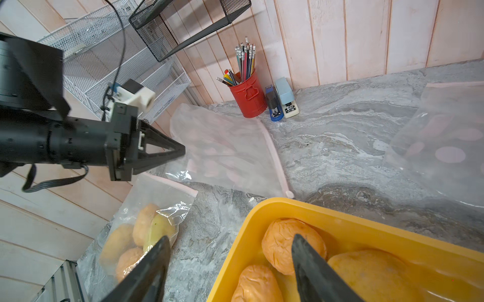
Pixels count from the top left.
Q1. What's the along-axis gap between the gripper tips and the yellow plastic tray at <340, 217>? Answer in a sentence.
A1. The axial distance from the jaws to the yellow plastic tray at <340, 217> is 8.4 cm.

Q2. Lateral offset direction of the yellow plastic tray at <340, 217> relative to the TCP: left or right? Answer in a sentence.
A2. With respect to the fingers, the yellow plastic tray at <340, 217> is located on the right.

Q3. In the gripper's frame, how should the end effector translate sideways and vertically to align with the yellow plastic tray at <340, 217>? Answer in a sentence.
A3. It's 12.7 cm to the right and 6.9 cm down in the gripper's frame.

